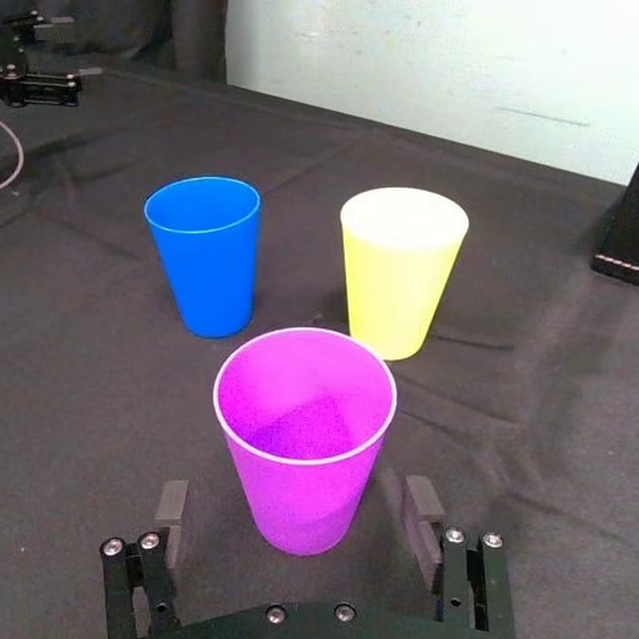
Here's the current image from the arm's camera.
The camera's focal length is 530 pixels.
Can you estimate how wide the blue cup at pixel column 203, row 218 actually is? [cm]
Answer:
About 5.2 centimetres.
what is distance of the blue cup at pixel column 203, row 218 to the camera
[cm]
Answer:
About 32.0 centimetres.
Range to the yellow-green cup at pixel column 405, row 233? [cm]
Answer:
Approximately 29.9 centimetres.
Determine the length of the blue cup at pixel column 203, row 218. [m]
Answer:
Probably 0.095 metres.
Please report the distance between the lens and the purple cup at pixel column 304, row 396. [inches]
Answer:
It's about 8.8 inches away.
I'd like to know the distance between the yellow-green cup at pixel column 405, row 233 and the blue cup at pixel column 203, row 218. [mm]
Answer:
Around 120 millimetres.
